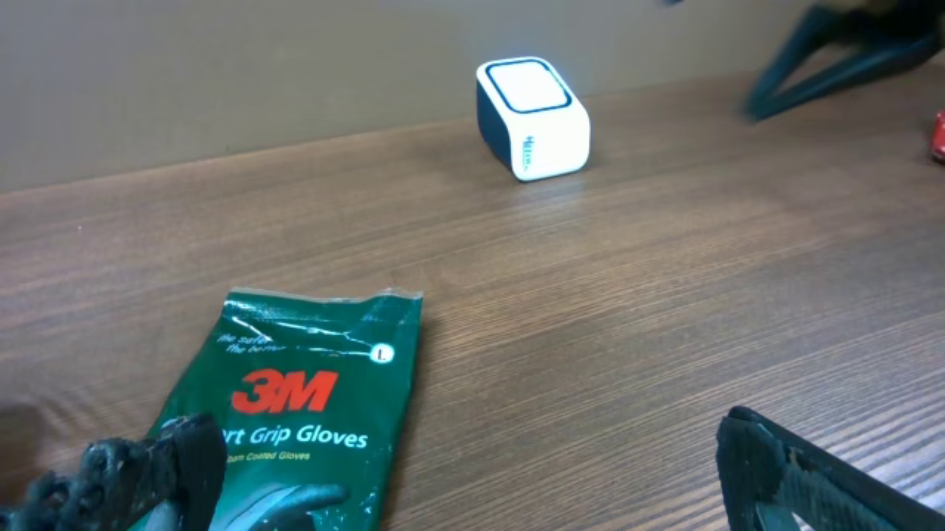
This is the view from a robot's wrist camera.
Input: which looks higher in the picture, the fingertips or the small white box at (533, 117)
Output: The small white box at (533, 117).
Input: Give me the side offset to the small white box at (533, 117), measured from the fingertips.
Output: Right 5.6 centimeters.
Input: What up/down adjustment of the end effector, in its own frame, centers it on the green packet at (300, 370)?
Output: Down 10.6 centimeters.
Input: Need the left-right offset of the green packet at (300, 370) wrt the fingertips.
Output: Left 10.1 centimeters.
